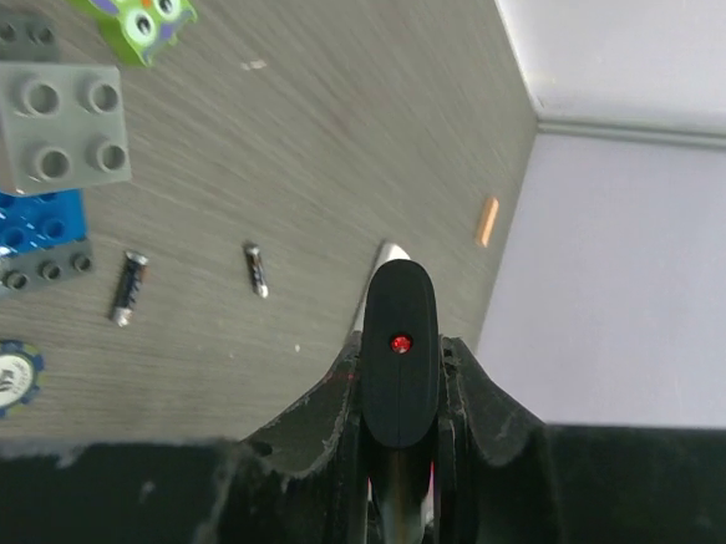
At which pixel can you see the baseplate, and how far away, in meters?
(16,276), 0.277 meters

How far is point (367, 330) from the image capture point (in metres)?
0.103

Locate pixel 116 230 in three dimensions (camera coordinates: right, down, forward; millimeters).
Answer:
(-140, -24, 325)

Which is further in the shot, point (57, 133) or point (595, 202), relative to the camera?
point (595, 202)

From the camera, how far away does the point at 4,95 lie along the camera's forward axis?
0.439 feet

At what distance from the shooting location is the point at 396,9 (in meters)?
0.519

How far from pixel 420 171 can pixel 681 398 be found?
56.9 centimetres

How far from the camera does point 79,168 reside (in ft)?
0.495

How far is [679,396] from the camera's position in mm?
803

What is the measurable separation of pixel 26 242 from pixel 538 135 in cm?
96.5

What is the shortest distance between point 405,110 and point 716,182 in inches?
24.60

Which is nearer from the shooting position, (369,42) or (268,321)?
(268,321)

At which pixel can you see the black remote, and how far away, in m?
(399,293), 0.107 m

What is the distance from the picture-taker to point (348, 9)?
18.06 inches

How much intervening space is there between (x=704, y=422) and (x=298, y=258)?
70.4 centimetres

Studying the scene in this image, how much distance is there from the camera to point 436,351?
0.100 meters

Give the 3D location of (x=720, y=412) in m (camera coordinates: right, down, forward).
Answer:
(0.551, 0.218, 0.772)

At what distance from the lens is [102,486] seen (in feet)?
0.110
